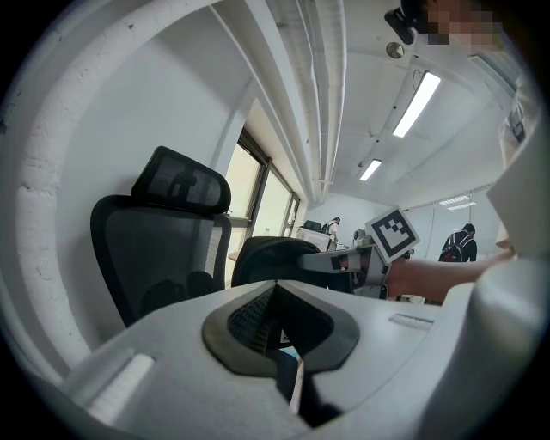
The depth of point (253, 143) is 1286 mm.
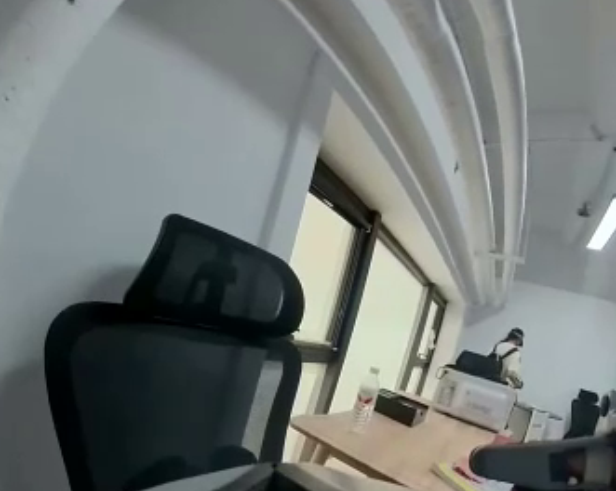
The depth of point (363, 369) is 2027 mm.
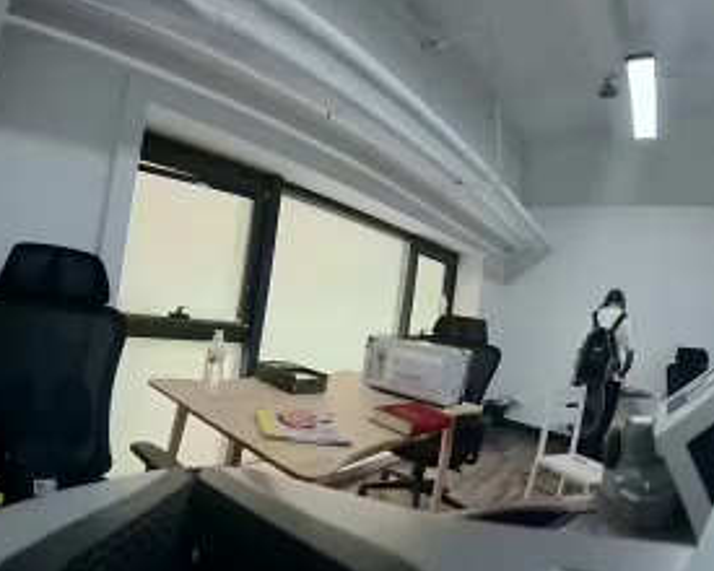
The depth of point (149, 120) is 1424 mm.
